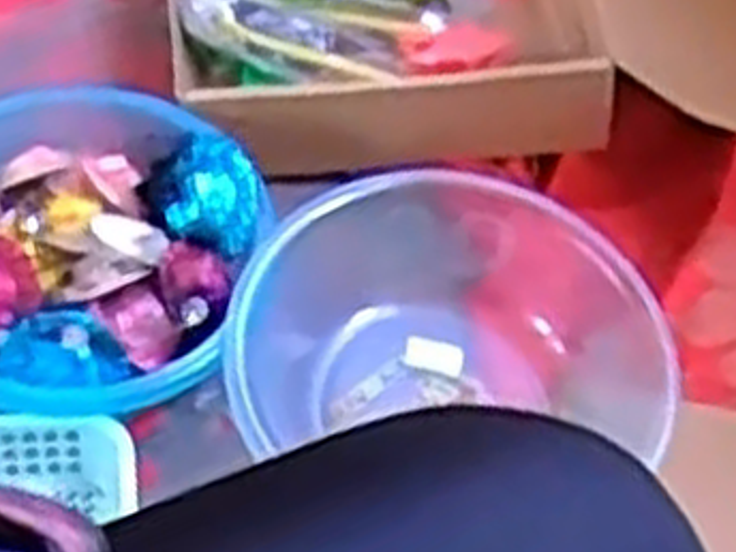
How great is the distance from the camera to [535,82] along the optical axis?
1.017 meters

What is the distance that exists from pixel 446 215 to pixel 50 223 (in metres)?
0.230

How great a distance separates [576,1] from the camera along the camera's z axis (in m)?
1.141

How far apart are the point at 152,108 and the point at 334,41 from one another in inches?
5.45

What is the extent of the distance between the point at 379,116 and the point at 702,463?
0.278 metres

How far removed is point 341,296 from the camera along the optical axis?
968 mm

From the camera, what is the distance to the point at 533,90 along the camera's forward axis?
1018 millimetres

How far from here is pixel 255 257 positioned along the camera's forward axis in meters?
0.925

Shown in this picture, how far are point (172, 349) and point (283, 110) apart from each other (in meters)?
0.179

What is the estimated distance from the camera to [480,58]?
105.4 centimetres

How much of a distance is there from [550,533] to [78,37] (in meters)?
0.789

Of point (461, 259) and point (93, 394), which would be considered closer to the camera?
point (93, 394)

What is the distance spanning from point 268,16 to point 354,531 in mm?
671

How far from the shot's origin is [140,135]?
0.991 metres

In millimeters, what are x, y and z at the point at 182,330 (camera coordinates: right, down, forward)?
(-103, 30, 923)

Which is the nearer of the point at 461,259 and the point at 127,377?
the point at 127,377

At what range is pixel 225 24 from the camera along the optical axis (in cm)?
105.6

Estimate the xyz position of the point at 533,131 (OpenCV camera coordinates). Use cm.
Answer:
(10.2, -9.0, 103.3)

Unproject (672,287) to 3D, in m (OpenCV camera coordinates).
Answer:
(0.181, 0.006, 1.008)

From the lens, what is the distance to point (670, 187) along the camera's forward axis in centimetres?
103.9
